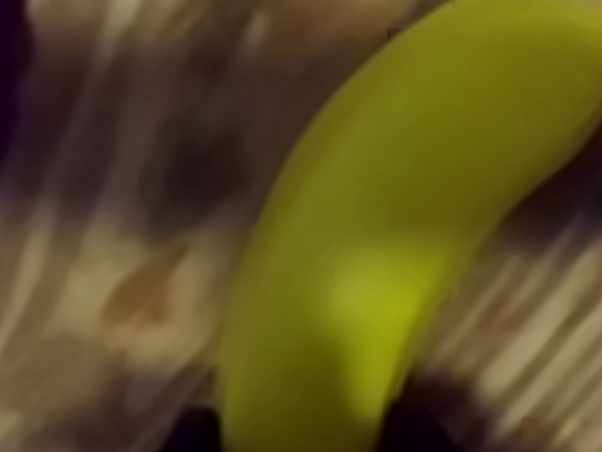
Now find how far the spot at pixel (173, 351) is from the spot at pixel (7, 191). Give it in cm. Around 5.3 cm
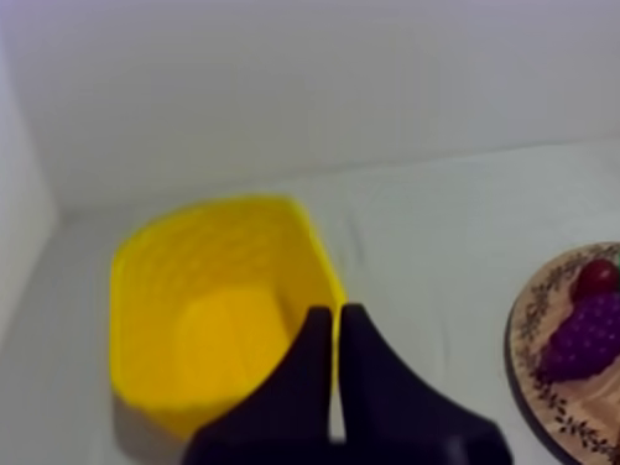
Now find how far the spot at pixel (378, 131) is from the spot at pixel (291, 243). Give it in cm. Around 33.1 cm
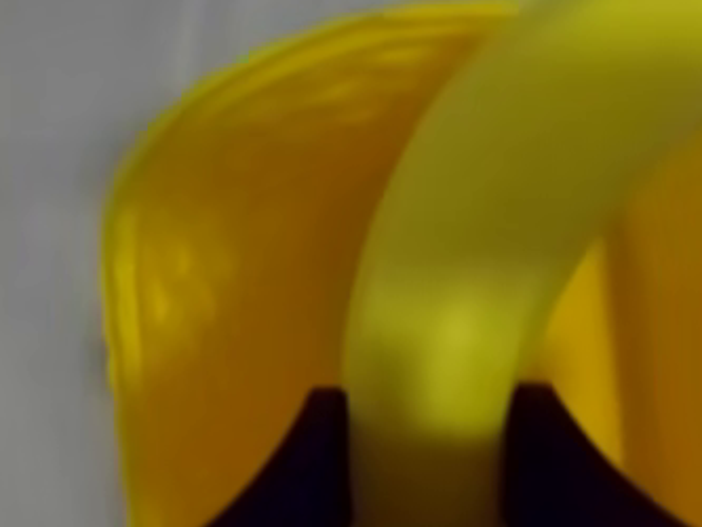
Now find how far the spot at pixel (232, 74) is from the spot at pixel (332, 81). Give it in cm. Around 3.0 cm
